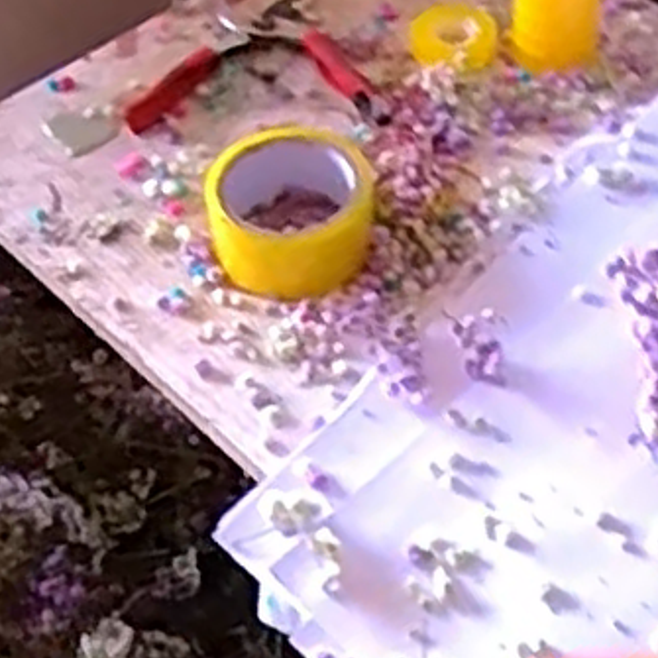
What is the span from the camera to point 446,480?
0.610 m

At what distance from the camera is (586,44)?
2.735ft

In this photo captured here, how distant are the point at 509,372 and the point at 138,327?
21.7 centimetres

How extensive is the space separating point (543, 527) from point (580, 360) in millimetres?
105

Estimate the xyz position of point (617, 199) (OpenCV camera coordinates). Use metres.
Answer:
(0.177, -0.080, 0.742)

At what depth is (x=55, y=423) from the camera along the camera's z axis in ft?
3.283

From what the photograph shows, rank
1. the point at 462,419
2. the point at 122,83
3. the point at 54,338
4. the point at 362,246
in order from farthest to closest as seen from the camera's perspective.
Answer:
the point at 54,338 → the point at 122,83 → the point at 362,246 → the point at 462,419

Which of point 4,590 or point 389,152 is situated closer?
point 389,152

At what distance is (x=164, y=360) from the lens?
0.691 meters

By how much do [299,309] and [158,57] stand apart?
0.285m

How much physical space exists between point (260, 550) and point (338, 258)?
18.2 centimetres

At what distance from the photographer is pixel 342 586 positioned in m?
0.574

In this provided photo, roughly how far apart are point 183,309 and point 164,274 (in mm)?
29

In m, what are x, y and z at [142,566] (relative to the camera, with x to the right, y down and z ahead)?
(-0.138, 0.174, 0.905)

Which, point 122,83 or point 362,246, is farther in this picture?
point 122,83

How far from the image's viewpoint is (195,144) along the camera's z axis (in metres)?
0.806

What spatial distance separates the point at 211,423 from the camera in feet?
2.168

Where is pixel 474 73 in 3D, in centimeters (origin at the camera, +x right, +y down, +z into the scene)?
(10.1, -17.7, 82.9)

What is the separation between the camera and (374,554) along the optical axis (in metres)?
0.580

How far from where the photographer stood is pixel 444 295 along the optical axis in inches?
27.60

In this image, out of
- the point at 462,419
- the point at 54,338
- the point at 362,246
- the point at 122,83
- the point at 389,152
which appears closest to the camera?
the point at 462,419

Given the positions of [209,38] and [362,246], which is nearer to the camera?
[362,246]

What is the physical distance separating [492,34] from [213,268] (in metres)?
0.290
